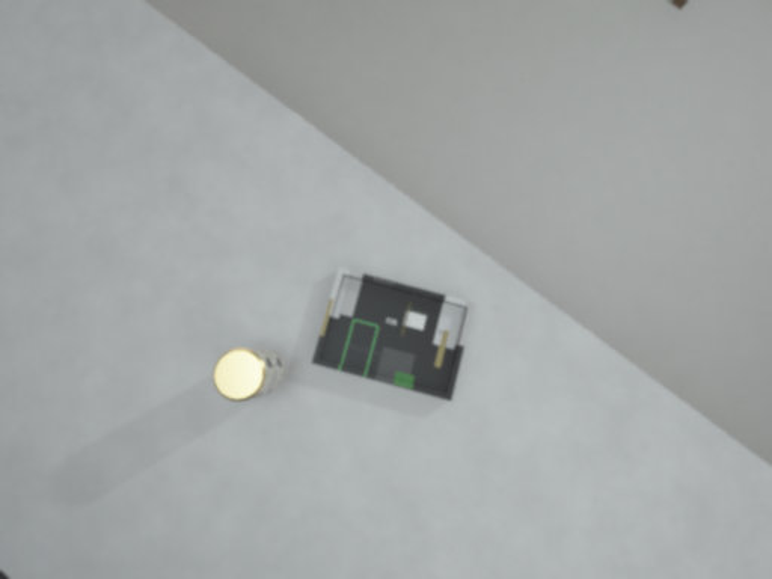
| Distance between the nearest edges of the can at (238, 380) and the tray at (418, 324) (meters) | 0.04 |
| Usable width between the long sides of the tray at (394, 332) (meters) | 0.13 |
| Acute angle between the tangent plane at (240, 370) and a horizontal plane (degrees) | 0 |
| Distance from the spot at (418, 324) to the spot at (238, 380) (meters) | 0.27 |
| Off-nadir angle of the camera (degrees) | 8 |
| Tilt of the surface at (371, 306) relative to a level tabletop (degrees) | 0 |
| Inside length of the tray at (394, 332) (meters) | 0.19 |
